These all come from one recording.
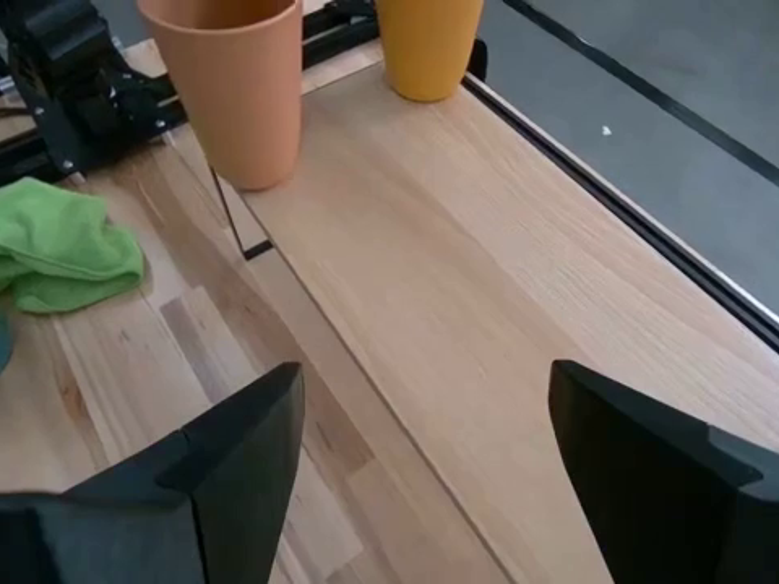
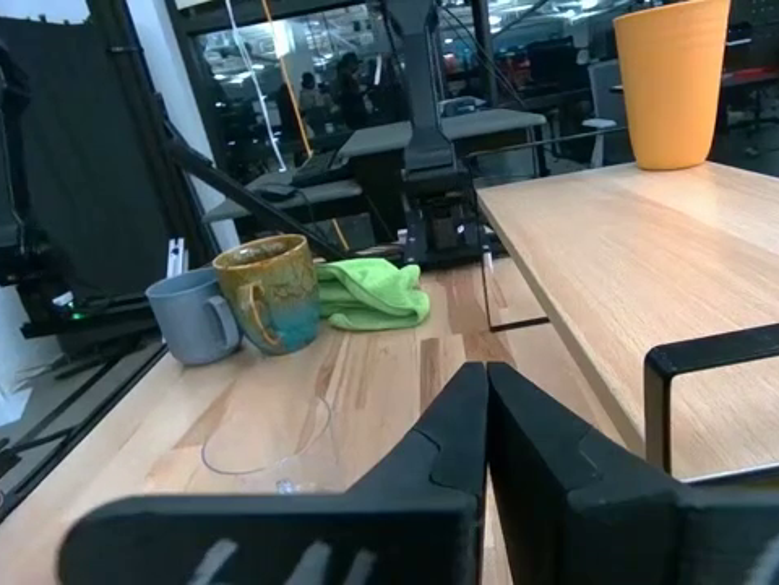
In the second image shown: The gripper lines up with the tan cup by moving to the right.
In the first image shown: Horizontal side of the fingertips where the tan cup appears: left
